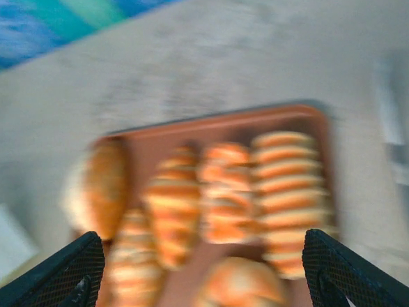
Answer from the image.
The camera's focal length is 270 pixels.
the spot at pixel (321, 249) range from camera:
0.083 metres
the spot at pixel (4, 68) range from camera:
0.772 metres
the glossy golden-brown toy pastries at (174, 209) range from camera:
0.317 metres
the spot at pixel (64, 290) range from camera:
0.070 metres
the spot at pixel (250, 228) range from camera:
0.277 metres
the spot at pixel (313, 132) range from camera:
0.309 metres
